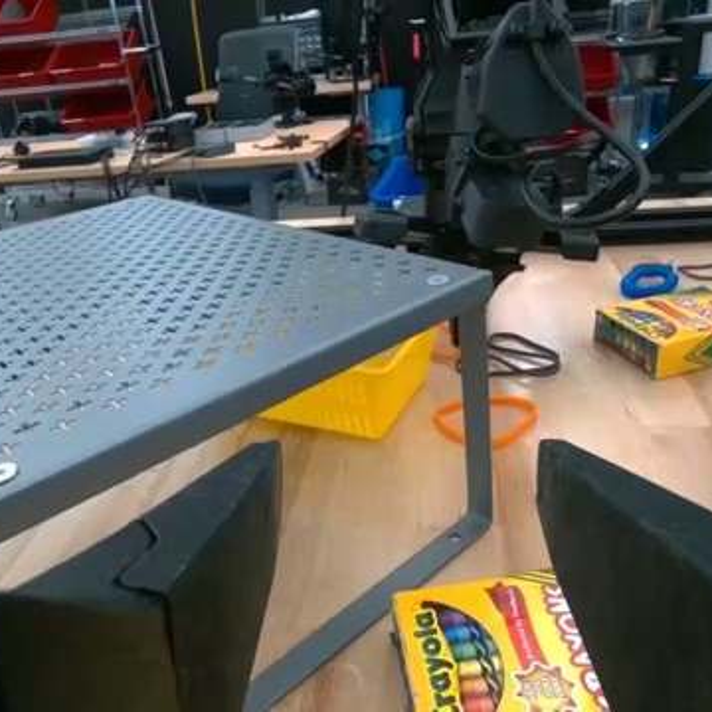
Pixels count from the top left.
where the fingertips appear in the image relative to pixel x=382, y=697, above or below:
above
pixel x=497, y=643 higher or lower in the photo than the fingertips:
lower
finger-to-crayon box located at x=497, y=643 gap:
163 millimetres
